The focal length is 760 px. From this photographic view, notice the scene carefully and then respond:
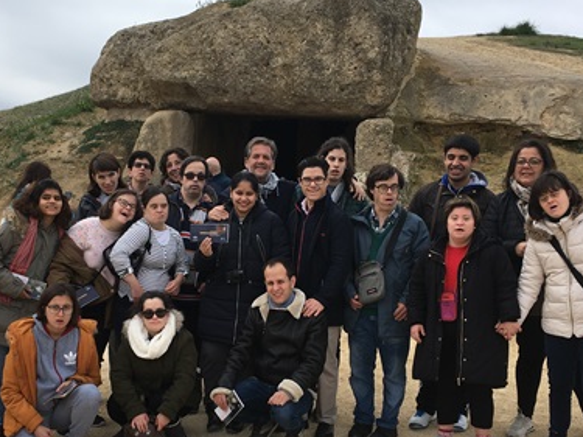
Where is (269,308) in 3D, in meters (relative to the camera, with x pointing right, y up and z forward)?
(-0.13, -0.53, 4.43)

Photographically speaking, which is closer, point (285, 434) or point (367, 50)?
point (285, 434)

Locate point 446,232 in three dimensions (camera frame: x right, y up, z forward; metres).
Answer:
(0.88, -0.08, 4.40)

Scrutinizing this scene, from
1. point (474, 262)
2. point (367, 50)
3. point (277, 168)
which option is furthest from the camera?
point (277, 168)

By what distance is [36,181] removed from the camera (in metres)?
4.72

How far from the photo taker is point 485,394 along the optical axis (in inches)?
171

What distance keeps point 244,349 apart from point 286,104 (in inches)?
219

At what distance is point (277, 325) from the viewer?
4.41m

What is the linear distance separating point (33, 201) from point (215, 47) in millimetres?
5410

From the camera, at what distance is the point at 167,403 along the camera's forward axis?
4.25 meters

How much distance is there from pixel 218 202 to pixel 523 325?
205cm

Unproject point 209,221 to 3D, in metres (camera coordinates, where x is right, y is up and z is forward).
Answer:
(-0.51, -0.02, 4.72)

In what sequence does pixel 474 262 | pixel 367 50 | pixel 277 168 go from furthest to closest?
pixel 277 168 → pixel 367 50 → pixel 474 262

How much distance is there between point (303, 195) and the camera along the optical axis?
474cm

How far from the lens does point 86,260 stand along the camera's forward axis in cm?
461

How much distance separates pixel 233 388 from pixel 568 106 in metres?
7.23

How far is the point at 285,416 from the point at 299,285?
79cm

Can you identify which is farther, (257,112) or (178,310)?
(257,112)

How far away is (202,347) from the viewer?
182 inches

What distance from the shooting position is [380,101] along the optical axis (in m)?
9.52

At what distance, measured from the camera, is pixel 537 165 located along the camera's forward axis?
4.67m

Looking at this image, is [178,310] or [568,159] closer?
[178,310]

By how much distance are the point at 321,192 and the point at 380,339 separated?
3.19ft
